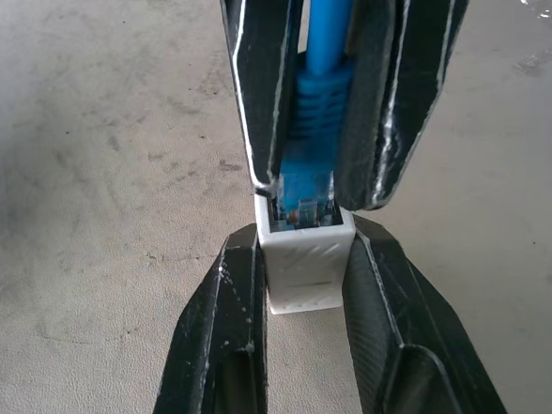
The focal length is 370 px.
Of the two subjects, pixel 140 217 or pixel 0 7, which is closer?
pixel 140 217

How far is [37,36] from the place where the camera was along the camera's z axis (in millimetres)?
198

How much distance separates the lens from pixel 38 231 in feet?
0.420

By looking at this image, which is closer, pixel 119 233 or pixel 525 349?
pixel 525 349

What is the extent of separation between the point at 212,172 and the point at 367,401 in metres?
0.099

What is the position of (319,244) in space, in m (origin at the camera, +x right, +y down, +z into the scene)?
(0.010, 0.008, 0.082)

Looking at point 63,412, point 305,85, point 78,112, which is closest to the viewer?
point 305,85

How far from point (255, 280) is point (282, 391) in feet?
0.151

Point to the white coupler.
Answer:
(304, 263)

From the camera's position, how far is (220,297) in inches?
2.63

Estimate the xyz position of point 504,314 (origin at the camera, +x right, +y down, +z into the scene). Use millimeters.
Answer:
(68, 32, 110)

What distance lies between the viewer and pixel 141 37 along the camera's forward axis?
0.195 meters

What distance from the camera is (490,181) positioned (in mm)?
137

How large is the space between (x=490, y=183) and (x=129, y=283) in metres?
0.132

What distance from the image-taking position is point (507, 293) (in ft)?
0.373

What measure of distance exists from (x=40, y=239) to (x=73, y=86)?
0.283 ft

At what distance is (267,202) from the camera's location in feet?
0.287

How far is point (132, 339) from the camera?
10.7cm
